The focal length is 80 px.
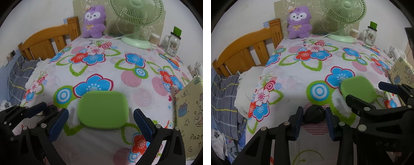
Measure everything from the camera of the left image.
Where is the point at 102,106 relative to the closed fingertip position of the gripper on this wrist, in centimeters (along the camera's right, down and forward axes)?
(0.1, -0.4, 0.1)

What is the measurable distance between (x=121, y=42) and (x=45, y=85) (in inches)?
14.16

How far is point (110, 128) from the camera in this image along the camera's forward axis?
11.1 cm

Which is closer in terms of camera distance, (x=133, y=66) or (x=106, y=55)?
(x=133, y=66)

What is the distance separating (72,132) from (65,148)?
3.4cm

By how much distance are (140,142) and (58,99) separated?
182 mm

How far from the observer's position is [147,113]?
0.126 metres

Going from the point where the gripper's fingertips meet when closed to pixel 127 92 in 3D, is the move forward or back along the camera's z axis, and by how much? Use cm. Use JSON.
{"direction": "forward", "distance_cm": 2.7}

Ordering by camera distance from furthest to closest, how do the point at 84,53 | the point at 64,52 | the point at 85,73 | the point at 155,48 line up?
the point at 155,48
the point at 64,52
the point at 84,53
the point at 85,73

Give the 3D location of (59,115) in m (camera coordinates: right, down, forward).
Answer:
(-0.053, 0.037, 0.085)

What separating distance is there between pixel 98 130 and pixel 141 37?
499 mm

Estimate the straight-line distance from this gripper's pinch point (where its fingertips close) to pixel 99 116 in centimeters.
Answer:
1.5

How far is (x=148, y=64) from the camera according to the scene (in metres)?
0.219

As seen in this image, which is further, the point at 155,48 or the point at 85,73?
the point at 155,48

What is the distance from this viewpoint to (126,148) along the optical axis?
3.64 inches

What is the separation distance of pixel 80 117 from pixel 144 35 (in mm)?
558

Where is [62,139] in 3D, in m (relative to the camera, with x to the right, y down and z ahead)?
(-0.067, 0.092, 0.102)

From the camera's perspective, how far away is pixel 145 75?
0.187 m

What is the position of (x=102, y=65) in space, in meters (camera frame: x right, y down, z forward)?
(0.006, -0.059, 0.213)

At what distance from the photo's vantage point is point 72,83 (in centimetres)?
17.7

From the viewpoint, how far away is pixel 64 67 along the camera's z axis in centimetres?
21.9

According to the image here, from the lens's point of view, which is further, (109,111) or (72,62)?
(72,62)

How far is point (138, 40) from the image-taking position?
301 mm

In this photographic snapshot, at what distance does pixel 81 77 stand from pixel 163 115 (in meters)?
0.212

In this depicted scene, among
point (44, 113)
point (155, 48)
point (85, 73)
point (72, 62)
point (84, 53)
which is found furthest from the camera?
point (155, 48)

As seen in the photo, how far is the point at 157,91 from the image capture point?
0.154 m

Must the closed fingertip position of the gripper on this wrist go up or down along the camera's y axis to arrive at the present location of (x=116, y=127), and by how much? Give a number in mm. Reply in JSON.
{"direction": "down", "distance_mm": 27}
